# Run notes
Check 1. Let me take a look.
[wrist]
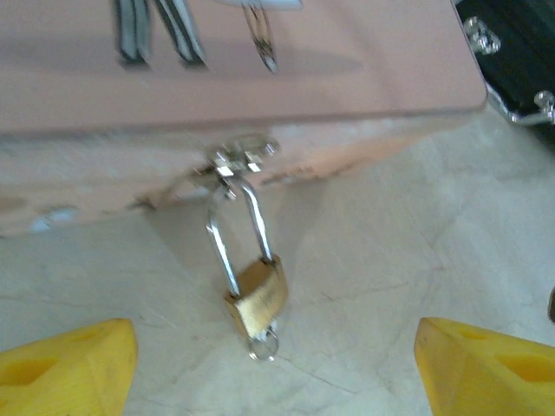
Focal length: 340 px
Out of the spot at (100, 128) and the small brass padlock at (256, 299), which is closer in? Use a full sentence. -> Out of the spot at (100, 128) and the small brass padlock at (256, 299), closest to the camera is the spot at (100, 128).
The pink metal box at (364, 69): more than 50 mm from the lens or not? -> yes
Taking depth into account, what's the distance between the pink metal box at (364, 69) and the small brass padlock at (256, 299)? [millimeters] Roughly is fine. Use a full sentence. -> The pink metal box at (364, 69) and the small brass padlock at (256, 299) sit about 96 mm from each other.
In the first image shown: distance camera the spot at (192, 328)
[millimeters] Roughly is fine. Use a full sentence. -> The range from the camera to the spot at (192, 328) is 152 mm.
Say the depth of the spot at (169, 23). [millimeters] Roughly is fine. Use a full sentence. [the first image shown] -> The spot at (169, 23) appears at a camera distance of 87 mm.
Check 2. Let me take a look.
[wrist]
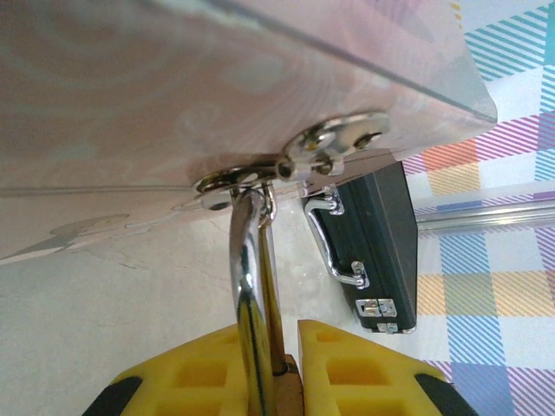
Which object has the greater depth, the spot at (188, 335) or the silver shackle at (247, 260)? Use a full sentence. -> Of the spot at (188, 335) and the silver shackle at (247, 260), the one with the larger depth is the spot at (188, 335).
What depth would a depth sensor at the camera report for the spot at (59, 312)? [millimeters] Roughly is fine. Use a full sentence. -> Relative to the camera, the spot at (59, 312) sits at a depth of 131 mm.
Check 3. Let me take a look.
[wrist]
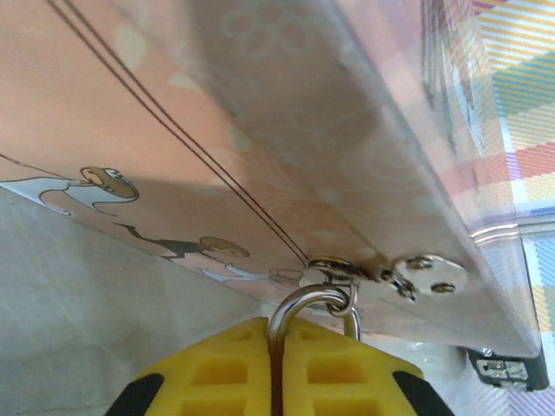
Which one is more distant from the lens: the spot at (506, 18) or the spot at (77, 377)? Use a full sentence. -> Of the spot at (506, 18) and the spot at (77, 377), the camera is farther from the spot at (506, 18).
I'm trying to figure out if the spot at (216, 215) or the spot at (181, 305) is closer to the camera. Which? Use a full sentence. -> From the camera's viewpoint, the closer of the spot at (216, 215) and the spot at (181, 305) is the spot at (216, 215).
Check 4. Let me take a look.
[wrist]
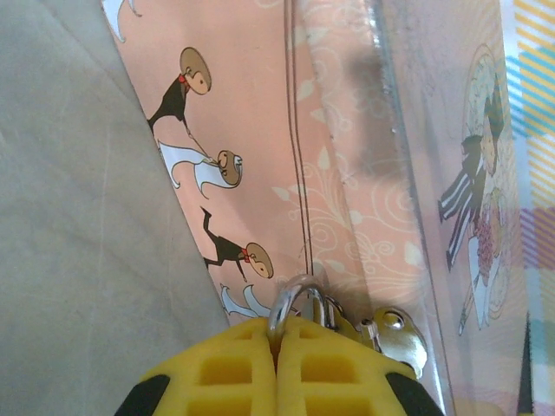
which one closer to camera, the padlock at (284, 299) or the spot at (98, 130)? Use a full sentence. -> Looking at the padlock at (284, 299) and the spot at (98, 130), what sits nearer the lens is the padlock at (284, 299).
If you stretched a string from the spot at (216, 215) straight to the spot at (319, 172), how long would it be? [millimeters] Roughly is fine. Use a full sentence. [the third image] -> A string stretched from the spot at (216, 215) to the spot at (319, 172) would measure 28 mm.
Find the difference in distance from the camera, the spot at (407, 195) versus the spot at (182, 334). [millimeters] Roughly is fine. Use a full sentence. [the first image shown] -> The spot at (407, 195) is more remote from the camera than the spot at (182, 334) by 86 mm.
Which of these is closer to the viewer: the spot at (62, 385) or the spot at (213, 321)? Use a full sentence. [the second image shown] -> Of the spot at (62, 385) and the spot at (213, 321), nearest the camera position is the spot at (62, 385).
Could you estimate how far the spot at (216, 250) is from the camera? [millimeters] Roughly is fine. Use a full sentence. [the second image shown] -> The camera depth at the spot at (216, 250) is 215 mm.
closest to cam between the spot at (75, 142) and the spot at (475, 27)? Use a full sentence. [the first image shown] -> In the depth comparison of the spot at (75, 142) and the spot at (475, 27), the closer one is the spot at (75, 142).
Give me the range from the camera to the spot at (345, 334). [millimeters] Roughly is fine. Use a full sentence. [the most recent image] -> The spot at (345, 334) has a depth from the camera of 86 mm.
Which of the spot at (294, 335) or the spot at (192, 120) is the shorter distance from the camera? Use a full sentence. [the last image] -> Weighing the spot at (294, 335) against the spot at (192, 120) for camera distance, the nearer is the spot at (294, 335).
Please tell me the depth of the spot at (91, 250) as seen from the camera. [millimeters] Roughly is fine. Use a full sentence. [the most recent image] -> The camera sees the spot at (91, 250) at a depth of 104 mm.
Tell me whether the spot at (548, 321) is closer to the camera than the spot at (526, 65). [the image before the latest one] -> no
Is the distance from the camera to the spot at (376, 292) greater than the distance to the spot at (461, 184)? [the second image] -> no
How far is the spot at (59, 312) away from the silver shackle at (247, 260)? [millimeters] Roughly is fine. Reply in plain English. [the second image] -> Straight-line distance, the spot at (59, 312) to the silver shackle at (247, 260): 111 mm.
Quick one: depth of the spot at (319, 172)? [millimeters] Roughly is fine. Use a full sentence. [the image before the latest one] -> The range from the camera to the spot at (319, 172) is 52 mm.
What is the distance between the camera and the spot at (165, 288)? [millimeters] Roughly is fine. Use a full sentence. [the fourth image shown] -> The distance from the camera to the spot at (165, 288) is 122 mm.
